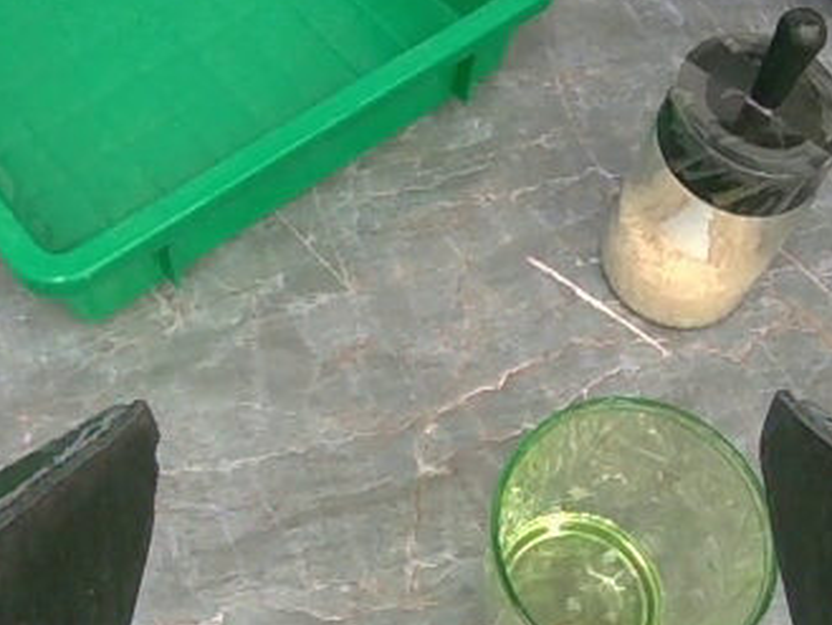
Operator: If the camera turned toward the bottle @ 744,142 and badly overshot, from which edge of the view would the bottle @ 744,142 leave, left or right?
Robot: left
Operator: Should a centred tool travel away from or towards the left side of the frame to grab the bottle @ 744,142?
Robot: away from
